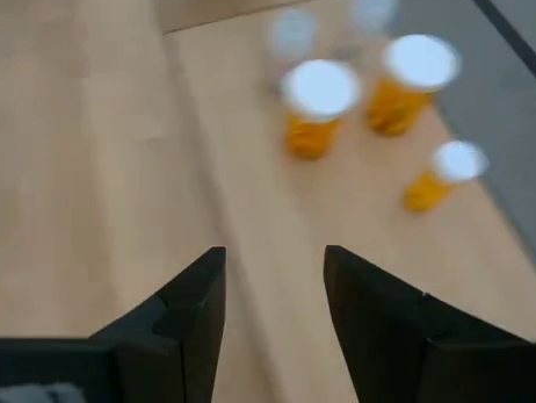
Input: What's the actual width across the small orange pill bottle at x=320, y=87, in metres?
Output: 0.04 metres
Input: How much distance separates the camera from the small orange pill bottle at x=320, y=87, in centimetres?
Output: 24 centimetres
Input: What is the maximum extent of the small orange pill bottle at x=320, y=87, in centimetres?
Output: 7 centimetres
